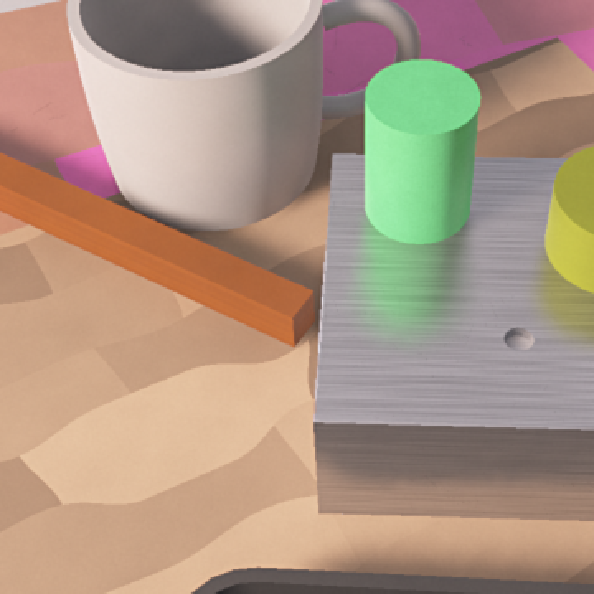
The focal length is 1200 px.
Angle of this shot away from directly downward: 41 deg
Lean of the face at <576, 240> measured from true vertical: 0 deg
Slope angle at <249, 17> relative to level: 88 deg
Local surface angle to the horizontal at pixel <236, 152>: 87 deg
